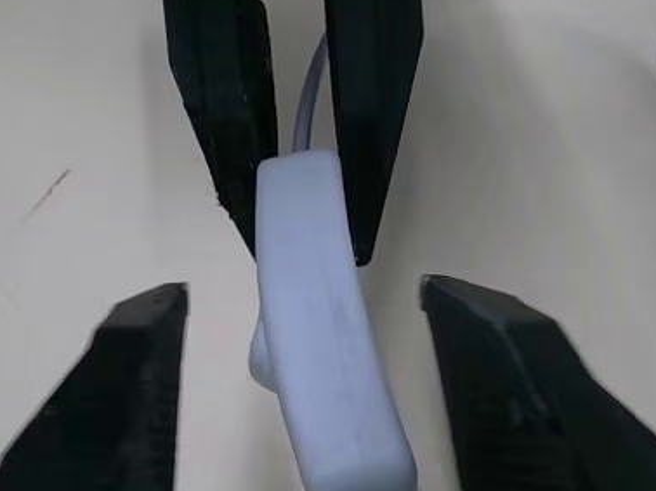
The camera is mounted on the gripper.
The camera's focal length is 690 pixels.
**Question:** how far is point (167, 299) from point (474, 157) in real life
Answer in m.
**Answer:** Around 0.121 m, point to point.

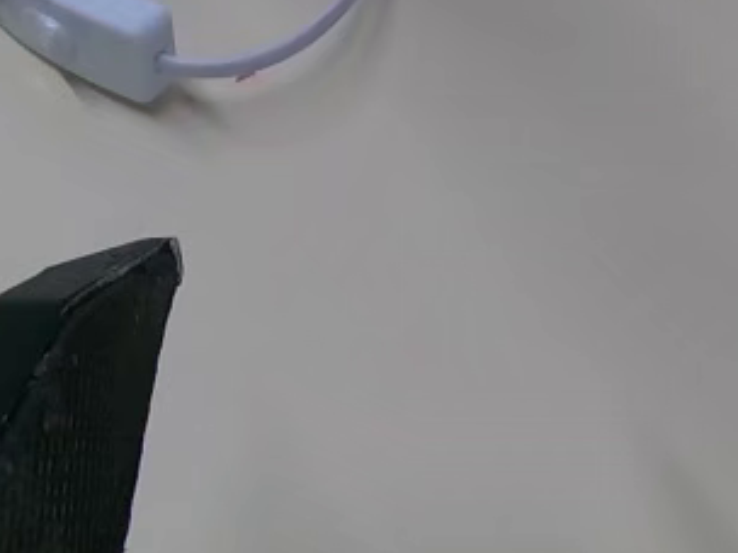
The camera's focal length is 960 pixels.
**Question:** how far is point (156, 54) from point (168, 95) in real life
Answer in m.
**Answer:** Around 0.021 m, point to point.

